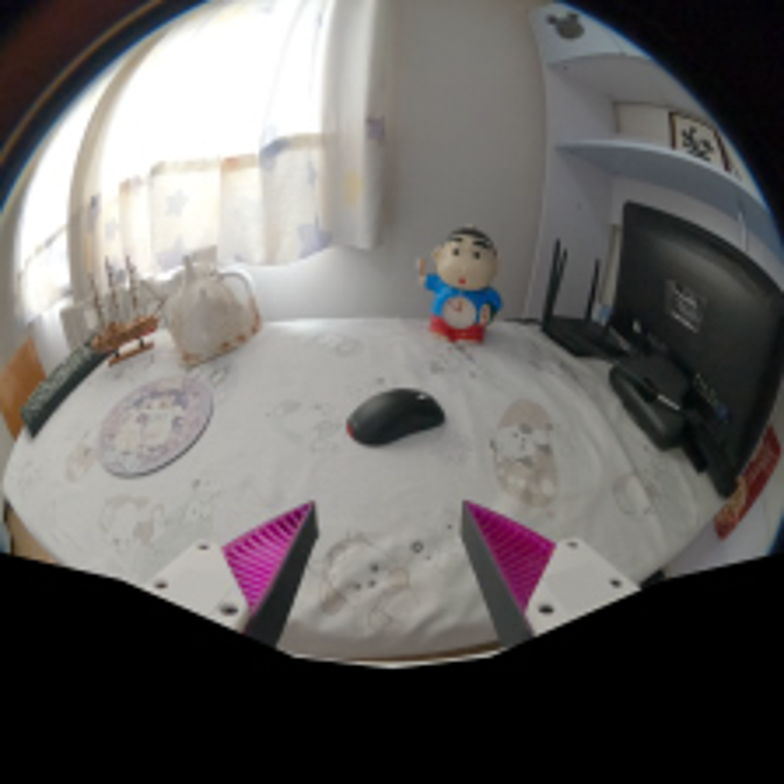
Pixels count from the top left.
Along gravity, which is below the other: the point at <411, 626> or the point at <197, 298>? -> the point at <411, 626>
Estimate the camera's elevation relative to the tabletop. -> 26.9 centimeters
